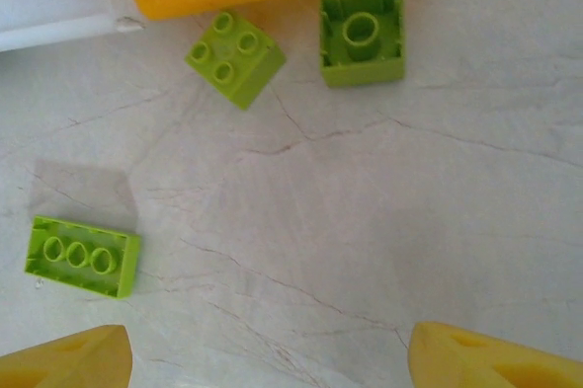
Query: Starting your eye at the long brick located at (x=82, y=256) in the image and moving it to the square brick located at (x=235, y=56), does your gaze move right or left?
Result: right
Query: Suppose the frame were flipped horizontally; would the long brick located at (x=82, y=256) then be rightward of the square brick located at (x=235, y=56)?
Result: yes
